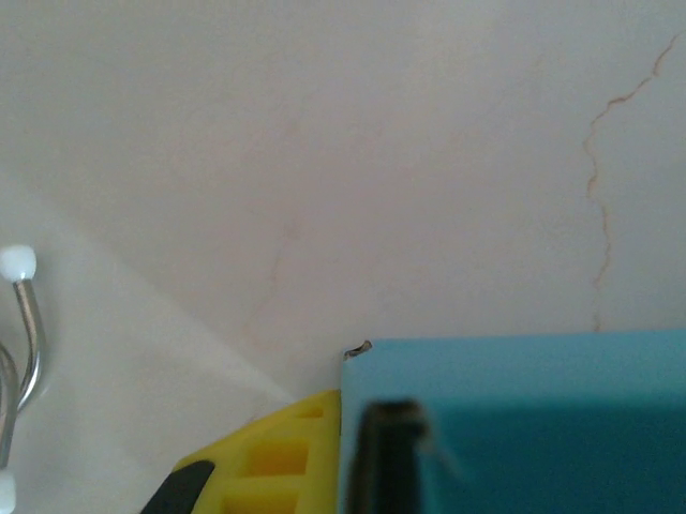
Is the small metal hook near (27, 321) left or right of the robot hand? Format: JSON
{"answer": "left"}
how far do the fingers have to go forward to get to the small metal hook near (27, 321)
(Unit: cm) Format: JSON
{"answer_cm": 5.1}
